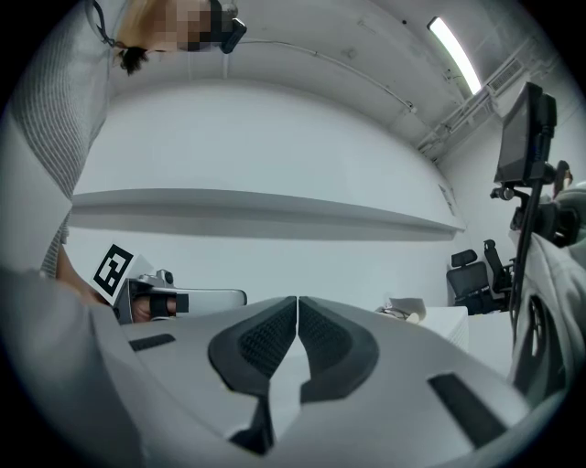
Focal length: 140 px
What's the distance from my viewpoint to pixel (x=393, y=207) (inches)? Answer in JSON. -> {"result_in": 32.9}
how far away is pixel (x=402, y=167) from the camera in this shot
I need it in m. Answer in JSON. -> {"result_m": 1.194}
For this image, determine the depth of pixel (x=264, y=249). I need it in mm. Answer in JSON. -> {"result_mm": 645}
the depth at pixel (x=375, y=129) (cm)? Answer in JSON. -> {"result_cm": 139.5}
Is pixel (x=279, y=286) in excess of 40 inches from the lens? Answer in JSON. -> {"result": false}
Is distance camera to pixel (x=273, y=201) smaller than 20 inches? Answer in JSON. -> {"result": false}
